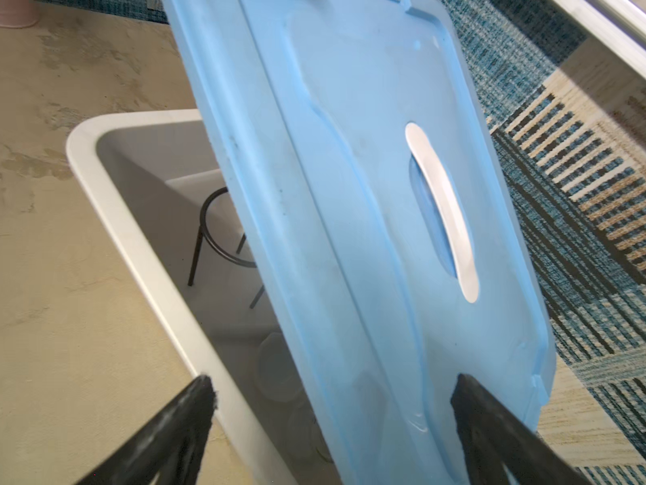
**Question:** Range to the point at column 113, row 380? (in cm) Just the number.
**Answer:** 25.4

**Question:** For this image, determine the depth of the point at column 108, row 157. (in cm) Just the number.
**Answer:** 18.8

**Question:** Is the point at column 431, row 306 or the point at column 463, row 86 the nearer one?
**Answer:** point at column 431, row 306

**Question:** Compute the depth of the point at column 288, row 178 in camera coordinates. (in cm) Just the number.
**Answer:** 10.9

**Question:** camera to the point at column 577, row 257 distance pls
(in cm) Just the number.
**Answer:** 35.5

